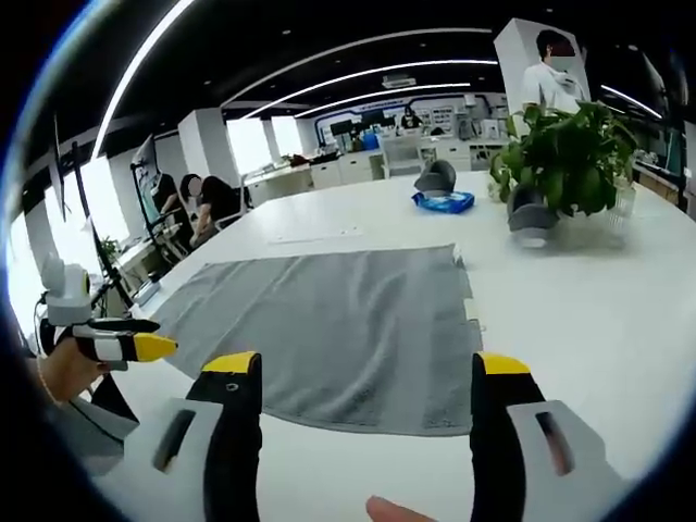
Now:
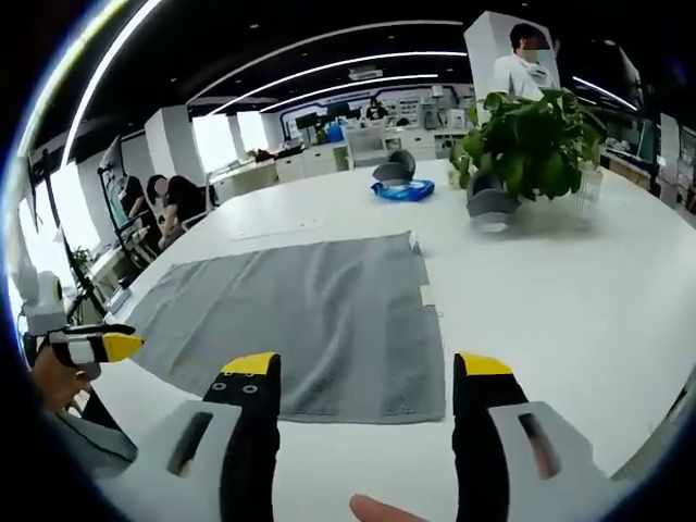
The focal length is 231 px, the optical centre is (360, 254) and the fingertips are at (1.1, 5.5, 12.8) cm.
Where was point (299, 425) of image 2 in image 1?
[339, 434]
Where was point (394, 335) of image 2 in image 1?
[438, 348]
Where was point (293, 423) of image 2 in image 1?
[332, 432]
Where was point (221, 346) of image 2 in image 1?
[257, 349]
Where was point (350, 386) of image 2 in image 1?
[393, 397]
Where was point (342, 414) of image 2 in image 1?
[383, 425]
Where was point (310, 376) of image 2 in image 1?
[353, 386]
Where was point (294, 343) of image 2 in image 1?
[335, 350]
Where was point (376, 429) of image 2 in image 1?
[418, 440]
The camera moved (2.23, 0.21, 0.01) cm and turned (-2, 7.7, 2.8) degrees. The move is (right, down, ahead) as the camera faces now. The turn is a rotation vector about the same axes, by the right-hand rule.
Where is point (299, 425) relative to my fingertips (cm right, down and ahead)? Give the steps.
Same point in image 1: (339, 434)
Lens distortion: too large to triangulate
Estimated depth ~ 16.8 cm
Right of the camera ~ -5.7 cm
Down from the camera ~ 16.3 cm
Offset = (right, down, depth) - fingertips = (-5.7, 16.3, 16.8) - (1.1, 5.5, 12.8) = (-6.8, 10.8, 4.0) cm
Between the fingers? no
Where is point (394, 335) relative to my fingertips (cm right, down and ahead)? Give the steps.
Same point in image 1: (438, 348)
Lens distortion: too large to triangulate
Estimated depth ~ 24.6 cm
Right of the camera ~ 3.8 cm
Down from the camera ~ 9.1 cm
Offset = (right, down, depth) - fingertips = (3.8, 9.1, 24.6) - (1.1, 5.5, 12.8) = (2.7, 3.6, 11.8) cm
Between the fingers? no
